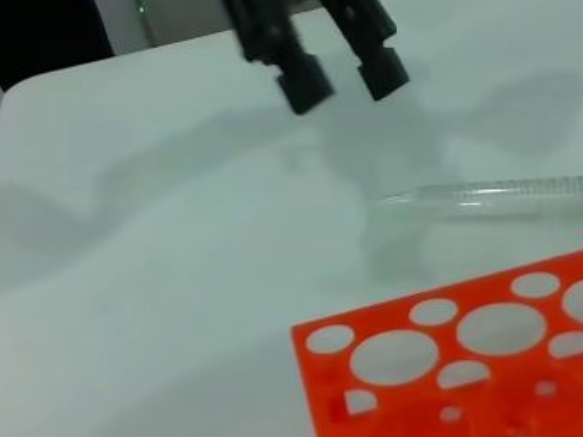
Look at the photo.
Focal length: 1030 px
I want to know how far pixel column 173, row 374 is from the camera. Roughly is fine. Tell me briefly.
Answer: Depth: 45 centimeters.
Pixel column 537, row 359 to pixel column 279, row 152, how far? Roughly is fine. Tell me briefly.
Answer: About 31 centimeters apart.
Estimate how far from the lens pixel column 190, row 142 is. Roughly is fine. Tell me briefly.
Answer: 64 centimeters or so.
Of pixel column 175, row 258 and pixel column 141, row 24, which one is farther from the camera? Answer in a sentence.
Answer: Pixel column 141, row 24 is deeper.
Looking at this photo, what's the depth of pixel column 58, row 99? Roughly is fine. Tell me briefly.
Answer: About 73 centimeters.
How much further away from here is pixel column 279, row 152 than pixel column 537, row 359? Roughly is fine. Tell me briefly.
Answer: Roughly 29 centimeters farther from the camera.
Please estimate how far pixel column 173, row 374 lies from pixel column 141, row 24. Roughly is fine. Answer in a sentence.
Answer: They're about 193 centimeters apart.
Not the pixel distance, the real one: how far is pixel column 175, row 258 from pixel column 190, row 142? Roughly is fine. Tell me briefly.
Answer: Around 13 centimeters, point to point.
